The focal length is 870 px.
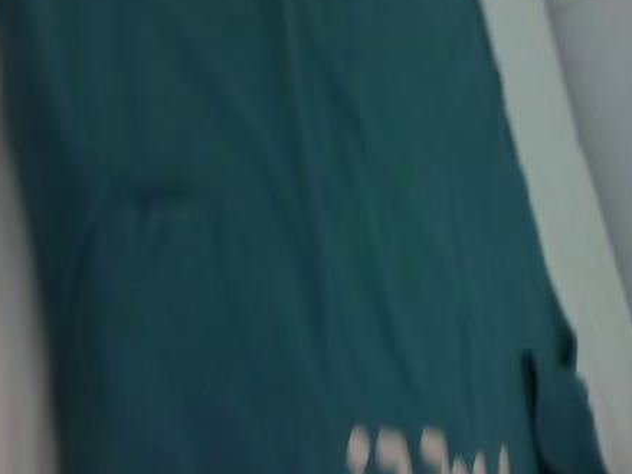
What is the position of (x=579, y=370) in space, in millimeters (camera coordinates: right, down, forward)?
(198, 101, 654)

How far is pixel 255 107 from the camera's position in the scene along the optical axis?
0.338 m

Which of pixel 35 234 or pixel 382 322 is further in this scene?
pixel 382 322

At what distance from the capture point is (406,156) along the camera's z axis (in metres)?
0.471

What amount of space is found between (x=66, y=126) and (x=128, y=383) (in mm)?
72

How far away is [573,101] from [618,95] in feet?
0.165

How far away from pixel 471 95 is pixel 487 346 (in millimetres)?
216

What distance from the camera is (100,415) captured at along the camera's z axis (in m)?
0.219

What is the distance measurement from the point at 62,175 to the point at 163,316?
0.153 ft

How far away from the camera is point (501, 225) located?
58.8 centimetres

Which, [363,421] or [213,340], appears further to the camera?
[363,421]

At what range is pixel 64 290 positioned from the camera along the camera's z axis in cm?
22.5

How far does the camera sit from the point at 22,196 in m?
0.228

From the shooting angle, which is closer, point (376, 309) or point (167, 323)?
point (167, 323)

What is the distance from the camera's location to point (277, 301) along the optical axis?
0.303 metres

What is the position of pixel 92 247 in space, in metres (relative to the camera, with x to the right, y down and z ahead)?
(-0.059, 0.003, 0.234)

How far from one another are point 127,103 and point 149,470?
110 millimetres

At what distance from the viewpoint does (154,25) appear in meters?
0.297

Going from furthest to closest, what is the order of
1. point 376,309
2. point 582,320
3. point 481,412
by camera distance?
point 582,320 > point 481,412 > point 376,309

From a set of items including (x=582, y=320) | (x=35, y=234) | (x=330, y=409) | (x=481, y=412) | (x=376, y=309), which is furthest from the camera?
(x=582, y=320)

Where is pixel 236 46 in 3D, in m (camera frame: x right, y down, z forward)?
(-0.031, -0.074, 0.341)

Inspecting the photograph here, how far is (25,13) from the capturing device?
247 mm

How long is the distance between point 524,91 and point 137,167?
0.604 metres
